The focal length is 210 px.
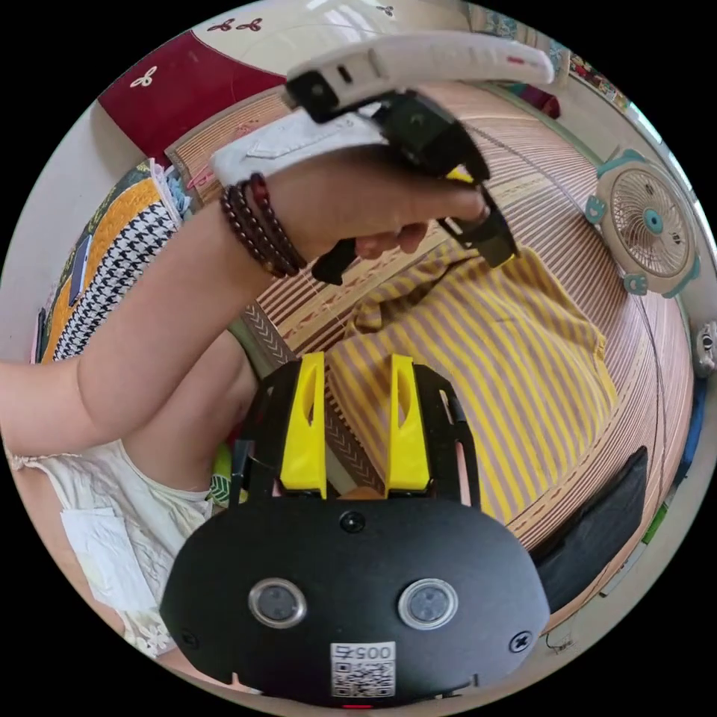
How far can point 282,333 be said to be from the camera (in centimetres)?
33.9

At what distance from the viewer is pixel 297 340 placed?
0.333 metres

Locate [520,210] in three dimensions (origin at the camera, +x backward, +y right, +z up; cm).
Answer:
(-31.7, 36.7, 35.2)

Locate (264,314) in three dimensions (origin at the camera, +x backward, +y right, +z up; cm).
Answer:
(-34.7, -17.3, 8.8)

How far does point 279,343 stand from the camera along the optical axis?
33.7cm

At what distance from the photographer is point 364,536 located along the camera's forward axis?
42mm

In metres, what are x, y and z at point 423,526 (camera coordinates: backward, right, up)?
(-0.043, 0.016, -0.042)

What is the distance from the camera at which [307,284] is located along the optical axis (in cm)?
34.2

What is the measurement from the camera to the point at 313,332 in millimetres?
331

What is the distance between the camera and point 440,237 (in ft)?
1.030

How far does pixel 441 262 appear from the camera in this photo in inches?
10.19

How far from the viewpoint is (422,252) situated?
317 mm
